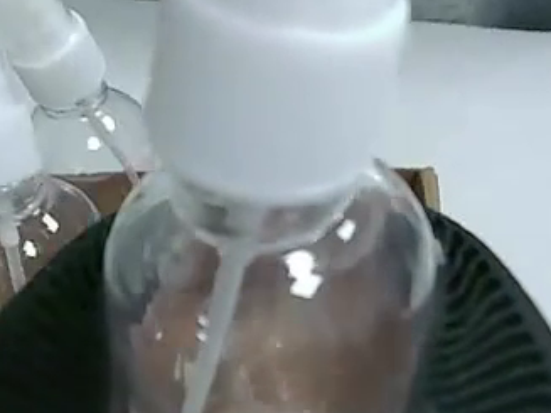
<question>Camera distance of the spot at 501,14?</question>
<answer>14.5 inches.</answer>
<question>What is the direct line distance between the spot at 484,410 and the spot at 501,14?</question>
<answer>12.3 inches.</answer>
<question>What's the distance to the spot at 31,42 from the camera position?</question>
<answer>6.9 inches.</answer>
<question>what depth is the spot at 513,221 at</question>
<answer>11.9 inches.</answer>
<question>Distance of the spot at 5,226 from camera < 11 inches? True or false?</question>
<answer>True.</answer>
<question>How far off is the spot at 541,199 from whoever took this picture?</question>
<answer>12.2 inches.</answer>
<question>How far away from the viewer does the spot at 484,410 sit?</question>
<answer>3.6 inches.</answer>
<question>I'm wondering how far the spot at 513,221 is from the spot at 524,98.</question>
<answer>3.3 inches.</answer>
